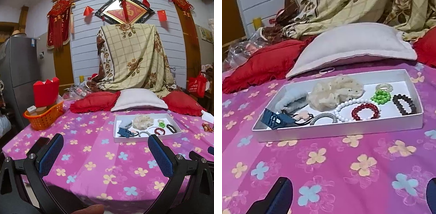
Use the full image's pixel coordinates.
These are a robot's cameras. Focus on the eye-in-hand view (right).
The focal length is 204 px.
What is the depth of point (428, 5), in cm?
96.2
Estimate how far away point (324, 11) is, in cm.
102.7
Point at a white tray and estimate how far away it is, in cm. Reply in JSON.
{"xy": [341, 129], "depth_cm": 36.1}
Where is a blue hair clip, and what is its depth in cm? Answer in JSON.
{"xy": [275, 119], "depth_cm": 36.4}
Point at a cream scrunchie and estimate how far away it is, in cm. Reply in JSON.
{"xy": [336, 92], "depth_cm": 44.5}
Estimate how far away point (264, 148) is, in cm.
37.4
